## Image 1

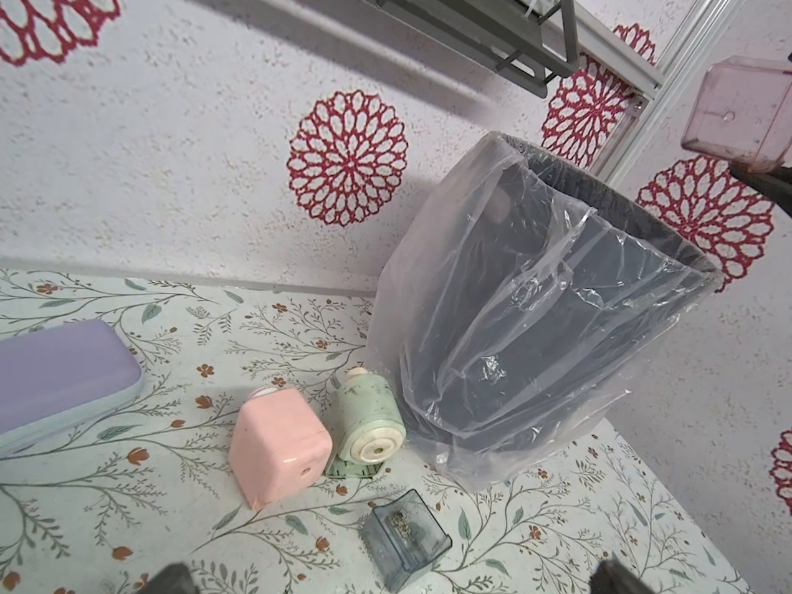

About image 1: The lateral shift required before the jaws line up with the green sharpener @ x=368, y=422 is 30 mm left.
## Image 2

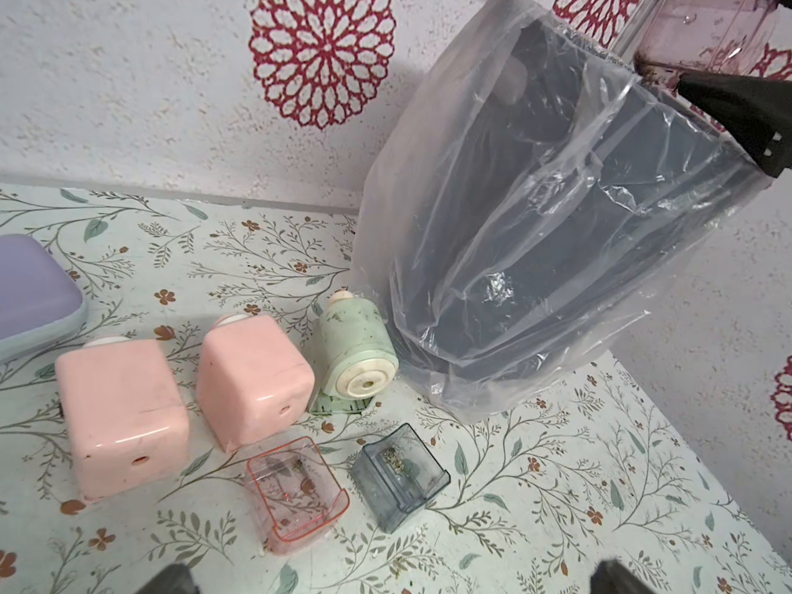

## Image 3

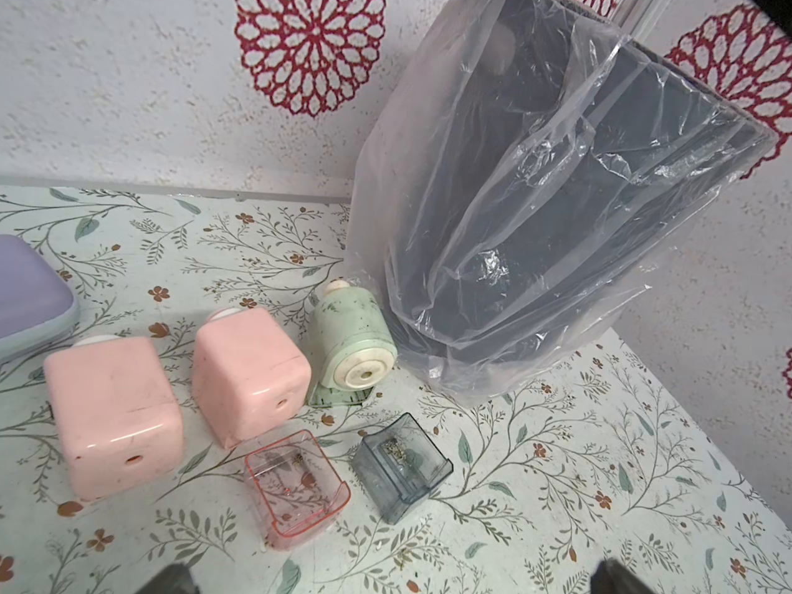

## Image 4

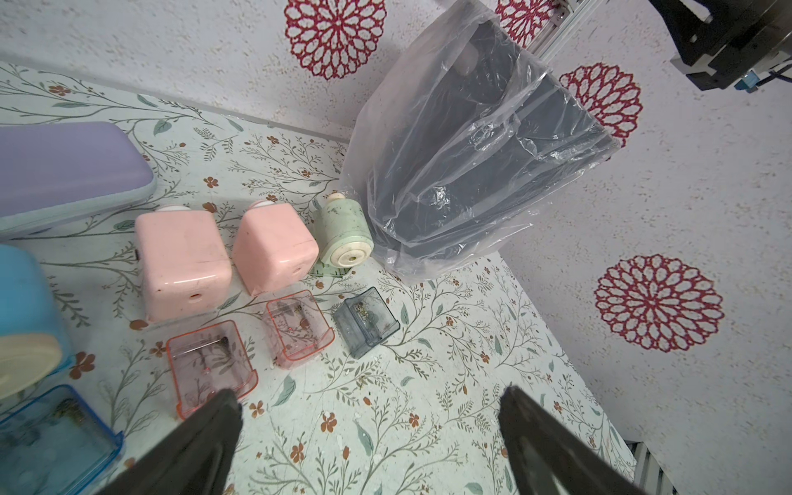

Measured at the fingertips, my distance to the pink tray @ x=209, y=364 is 203 mm.
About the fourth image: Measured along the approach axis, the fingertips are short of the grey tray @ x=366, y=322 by 194 mm.
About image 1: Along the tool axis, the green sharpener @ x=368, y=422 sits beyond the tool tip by 222 mm.
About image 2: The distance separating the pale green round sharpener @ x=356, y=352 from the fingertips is 213 mm.
